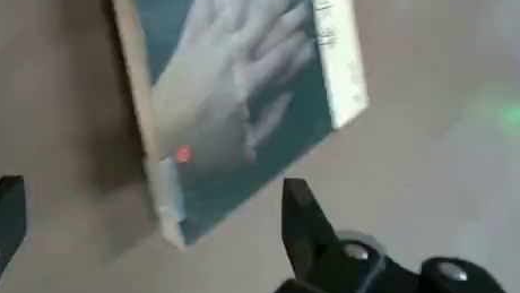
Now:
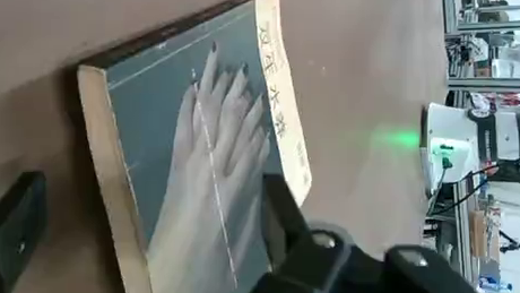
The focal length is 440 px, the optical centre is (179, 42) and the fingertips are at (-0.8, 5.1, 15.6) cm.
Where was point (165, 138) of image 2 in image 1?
[181, 4]
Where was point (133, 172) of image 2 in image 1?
[145, 19]
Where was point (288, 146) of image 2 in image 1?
[338, 60]
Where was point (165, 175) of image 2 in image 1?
[177, 33]
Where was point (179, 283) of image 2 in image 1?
[186, 126]
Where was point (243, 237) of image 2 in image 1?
[267, 122]
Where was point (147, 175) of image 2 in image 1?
[158, 26]
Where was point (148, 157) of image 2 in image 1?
[161, 13]
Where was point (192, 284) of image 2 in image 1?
[201, 134]
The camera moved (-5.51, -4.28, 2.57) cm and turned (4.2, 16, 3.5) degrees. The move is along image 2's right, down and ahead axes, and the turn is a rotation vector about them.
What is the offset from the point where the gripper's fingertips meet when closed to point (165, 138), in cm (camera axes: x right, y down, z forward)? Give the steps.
In image 1: (181, 4)
Lens distortion: small
Without the rotation = (181, 4) rotated by (-4.2, -16, -3.5) degrees = (54, 39)
Disparity in x = 54 - 165 = -111 px
Pixels from centre = 54 - 179 = -125 px
Depth = (focal length × move right - pixels from centre × move ahead) / disparity = (440 × (-5.51) - (-125) × 2.57) / (-111) = (-2424.4 - (-321.25)) / (-111) = -2103.15 / (-111) = 18.9 cm
Right of the camera = (x - centre x) × depth / focal length = (165 - 179) × 18.9 / 440 = -0.6 cm
Down from the camera = (y - centre y) × depth / focal length = (138 - 42) × 18.9 / 440 = 4.1 cm
From the fingertips = (right, down, depth) - fingertips = (-0.6, 4.1, 18.9) - (-0.8, 5.1, 15.6) = (0.2, -1.0, 3.3) cm
Is that point where the fingertips would close? no
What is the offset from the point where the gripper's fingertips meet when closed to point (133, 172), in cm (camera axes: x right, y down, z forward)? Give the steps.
In image 1: (145, 19)
Lens distortion: small
Without the rotation = (145, 19) rotated by (-4.2, -16, -3.5) degrees = (15, 57)
Disparity in x = 15 - 133 = -118 px
Pixels from centre = 15 - 179 = -164 px
Depth = (focal length × move right - pixels from centre × move ahead) / disparity = (440 × (-5.51) - (-164) × 2.57) / (-118) = (-2424.4 - (-421.48)) / (-118) = -2002.92 / (-118) = 17.0 cm
Right of the camera = (x - centre x) × depth / focal length = (133 - 179) × 17.0 / 440 = -1.8 cm
Down from the camera = (y - centre y) × depth / focal length = (172 - 42) × 17.0 / 440 = 5.0 cm
From the fingertips = (right, down, depth) - fingertips = (-1.8, 5.0, 17.0) - (-0.8, 5.1, 15.6) = (-1.0, -0.1, 1.4) cm
Is that point where the fingertips would close? maybe
